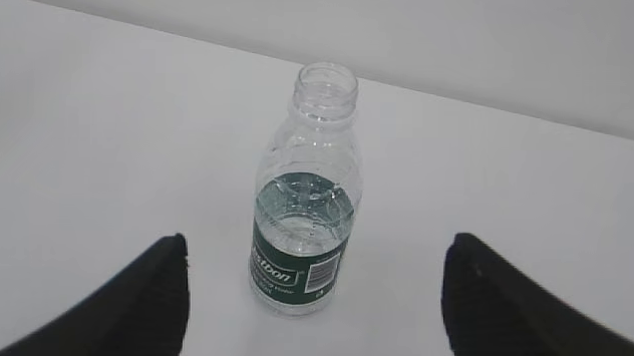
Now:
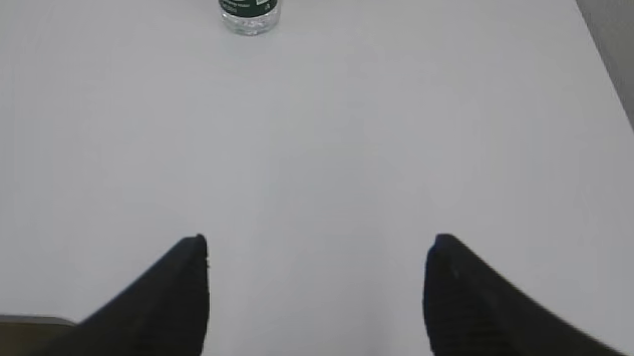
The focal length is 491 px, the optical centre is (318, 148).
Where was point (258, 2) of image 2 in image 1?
[307, 290]
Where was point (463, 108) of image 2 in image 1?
out of view
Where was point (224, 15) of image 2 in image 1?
[254, 285]
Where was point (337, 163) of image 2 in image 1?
out of view
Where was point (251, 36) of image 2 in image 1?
[286, 320]
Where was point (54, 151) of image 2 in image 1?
out of view
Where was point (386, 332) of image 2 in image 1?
out of view
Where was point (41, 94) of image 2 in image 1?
out of view
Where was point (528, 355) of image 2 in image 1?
on the gripper
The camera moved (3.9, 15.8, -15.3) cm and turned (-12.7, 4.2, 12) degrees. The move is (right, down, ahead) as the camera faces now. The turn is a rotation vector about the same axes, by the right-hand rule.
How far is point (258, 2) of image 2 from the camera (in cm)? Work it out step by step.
In image 1: (307, 290)
Lens distortion: small
With the camera's turn undone = (307, 290) rotated by (12.7, -4.2, -12) degrees = (290, 181)
Disparity in y = 181 - 2 = 179 px
Pixels from centre = 181 - 148 = 33 px
Depth = (focal length × move down - pixels from centre × move ahead) / disparity = (491 × 15.8 - 33 × (-15.3)) / 179 = (7757.8 - (-504.9)) / 179 = 8262.7 / 179 = 46.2 cm
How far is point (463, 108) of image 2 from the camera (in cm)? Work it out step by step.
In image 1: out of view, so can't triangulate
Depth by eye ≈ 45.3 cm
